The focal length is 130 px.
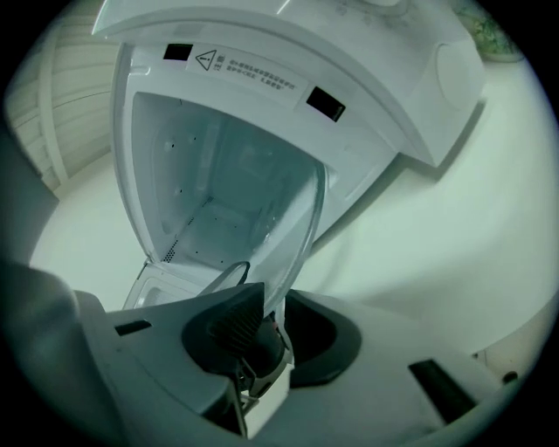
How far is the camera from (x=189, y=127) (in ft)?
0.535

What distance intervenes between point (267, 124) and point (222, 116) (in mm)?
253

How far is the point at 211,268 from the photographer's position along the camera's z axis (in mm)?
272

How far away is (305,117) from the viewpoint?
6.5cm

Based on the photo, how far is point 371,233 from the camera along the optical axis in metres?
0.116

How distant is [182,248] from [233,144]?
0.277 meters

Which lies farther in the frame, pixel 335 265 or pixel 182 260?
pixel 182 260

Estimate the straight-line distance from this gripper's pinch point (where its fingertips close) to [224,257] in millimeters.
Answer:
241

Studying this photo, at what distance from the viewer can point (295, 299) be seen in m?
0.082

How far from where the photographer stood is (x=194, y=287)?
0.226m

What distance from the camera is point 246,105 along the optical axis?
0.061m

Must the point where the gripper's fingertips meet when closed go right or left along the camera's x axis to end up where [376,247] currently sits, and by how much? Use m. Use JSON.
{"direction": "right", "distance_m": 0.097}

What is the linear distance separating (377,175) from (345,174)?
0.091 feet

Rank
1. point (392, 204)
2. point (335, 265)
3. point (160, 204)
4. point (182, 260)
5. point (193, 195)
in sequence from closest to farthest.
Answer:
point (392, 204)
point (335, 265)
point (160, 204)
point (182, 260)
point (193, 195)

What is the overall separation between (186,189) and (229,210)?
16.8 centimetres

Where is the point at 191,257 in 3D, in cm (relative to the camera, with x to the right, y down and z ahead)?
(-19.6, 7.9, 26.0)

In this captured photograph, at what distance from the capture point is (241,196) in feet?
1.327

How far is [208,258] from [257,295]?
0.802ft

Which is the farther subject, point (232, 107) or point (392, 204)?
point (392, 204)

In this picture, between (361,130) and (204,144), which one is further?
(204,144)

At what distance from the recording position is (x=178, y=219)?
0.861ft

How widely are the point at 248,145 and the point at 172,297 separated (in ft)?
1.231

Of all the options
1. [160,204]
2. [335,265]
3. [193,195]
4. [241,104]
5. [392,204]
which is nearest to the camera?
[241,104]

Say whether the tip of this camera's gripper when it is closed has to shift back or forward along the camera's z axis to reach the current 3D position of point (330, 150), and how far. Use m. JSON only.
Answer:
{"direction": "back", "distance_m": 0.029}

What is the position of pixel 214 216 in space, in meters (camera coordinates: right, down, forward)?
(-0.193, -0.015, 0.371)

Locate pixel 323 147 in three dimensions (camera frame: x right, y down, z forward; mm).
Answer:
(29, -48, 76)

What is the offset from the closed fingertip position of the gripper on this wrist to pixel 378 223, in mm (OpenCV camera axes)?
(104, -52, 5)
